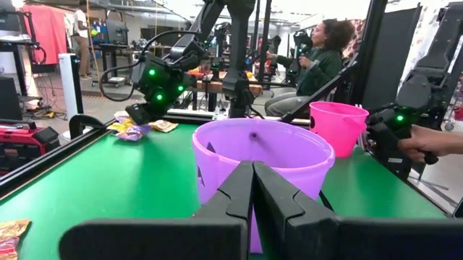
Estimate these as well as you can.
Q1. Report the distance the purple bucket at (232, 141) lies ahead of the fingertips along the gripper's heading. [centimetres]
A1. Roughly 25.3 centimeters.

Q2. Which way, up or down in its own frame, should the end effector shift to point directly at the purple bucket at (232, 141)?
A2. Down.

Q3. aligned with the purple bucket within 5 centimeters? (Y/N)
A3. N

